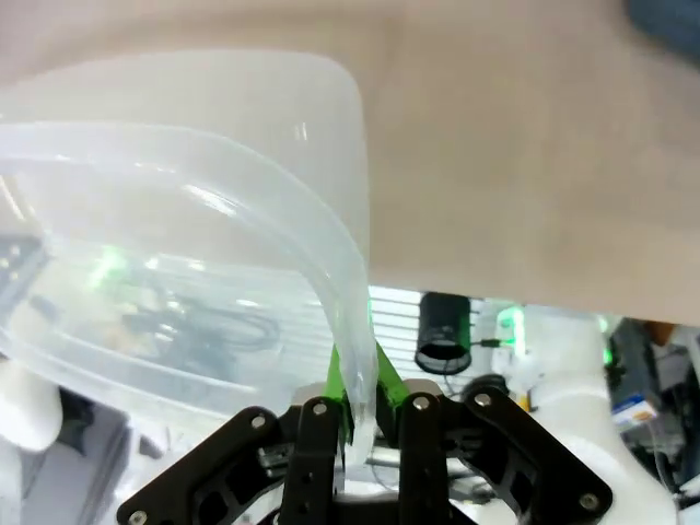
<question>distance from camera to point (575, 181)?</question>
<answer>272 millimeters</answer>
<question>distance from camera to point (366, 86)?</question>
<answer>259 millimeters</answer>
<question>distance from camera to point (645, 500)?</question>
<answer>286 millimeters</answer>
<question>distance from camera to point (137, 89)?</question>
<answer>285 millimeters</answer>
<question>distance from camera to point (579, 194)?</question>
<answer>279 millimeters</answer>
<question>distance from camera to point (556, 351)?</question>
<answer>455 millimeters</answer>
